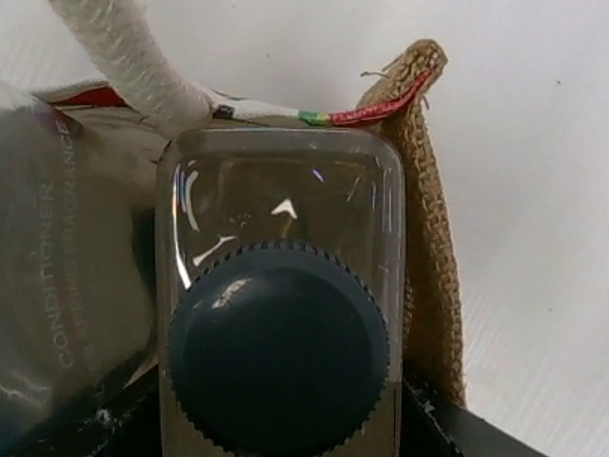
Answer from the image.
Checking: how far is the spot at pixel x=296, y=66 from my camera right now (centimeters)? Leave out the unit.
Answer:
26.3
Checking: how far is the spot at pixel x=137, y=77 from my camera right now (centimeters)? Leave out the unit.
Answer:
9.0
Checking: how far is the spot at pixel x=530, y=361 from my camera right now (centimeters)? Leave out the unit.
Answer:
27.0
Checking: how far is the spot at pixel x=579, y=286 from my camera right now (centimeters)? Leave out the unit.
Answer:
26.9
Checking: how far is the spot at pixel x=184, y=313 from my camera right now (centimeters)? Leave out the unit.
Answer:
8.8
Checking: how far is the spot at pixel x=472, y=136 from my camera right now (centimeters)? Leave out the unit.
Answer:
26.6
